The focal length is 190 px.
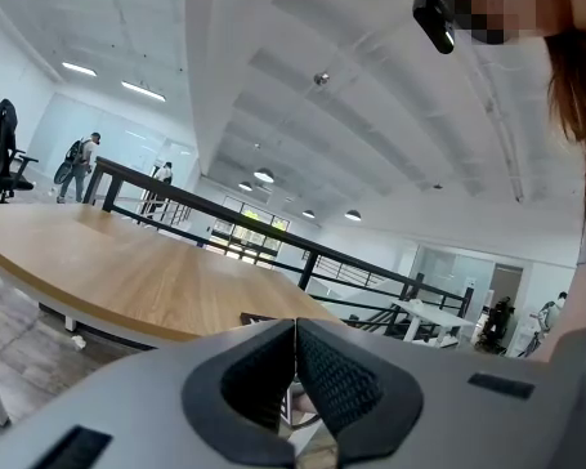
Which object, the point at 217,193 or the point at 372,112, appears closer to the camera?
the point at 372,112

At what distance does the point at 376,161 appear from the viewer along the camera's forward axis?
4934 millimetres

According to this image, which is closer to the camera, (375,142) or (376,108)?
(376,108)

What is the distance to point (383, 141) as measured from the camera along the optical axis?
4.042 metres

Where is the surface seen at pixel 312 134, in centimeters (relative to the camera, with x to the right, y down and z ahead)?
(51.6, -268.1, 482.9)

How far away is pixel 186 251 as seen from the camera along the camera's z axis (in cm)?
88.4

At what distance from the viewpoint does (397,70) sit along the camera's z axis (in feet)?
6.886

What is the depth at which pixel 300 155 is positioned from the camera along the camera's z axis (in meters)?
5.867

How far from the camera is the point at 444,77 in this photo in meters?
1.817

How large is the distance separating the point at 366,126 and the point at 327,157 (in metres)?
1.646

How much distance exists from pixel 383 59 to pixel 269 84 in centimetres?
235.1

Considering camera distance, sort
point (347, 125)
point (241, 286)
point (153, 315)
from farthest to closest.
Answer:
point (347, 125) > point (241, 286) > point (153, 315)

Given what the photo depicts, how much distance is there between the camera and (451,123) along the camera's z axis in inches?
99.37

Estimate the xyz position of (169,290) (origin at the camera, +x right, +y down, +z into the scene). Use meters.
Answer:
(-0.326, 0.151, 0.459)

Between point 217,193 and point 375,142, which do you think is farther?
point 217,193

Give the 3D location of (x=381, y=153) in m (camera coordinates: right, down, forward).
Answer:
(2.162, -1.951, 4.255)

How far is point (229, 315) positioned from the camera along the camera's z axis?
47.5 centimetres

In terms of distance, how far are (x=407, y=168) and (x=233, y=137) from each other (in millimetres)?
5467

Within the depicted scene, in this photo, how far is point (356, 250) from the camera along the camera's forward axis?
6898 mm

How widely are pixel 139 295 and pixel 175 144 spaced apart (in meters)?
6.235

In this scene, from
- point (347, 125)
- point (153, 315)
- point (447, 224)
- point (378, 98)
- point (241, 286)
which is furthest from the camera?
point (447, 224)

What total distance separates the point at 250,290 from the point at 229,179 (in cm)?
709.9

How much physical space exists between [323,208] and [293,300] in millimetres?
7065
